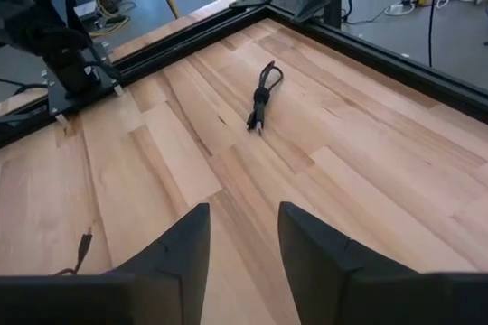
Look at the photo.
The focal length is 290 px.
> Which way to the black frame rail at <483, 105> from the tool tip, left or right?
right
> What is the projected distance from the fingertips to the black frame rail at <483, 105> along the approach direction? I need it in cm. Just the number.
19.5
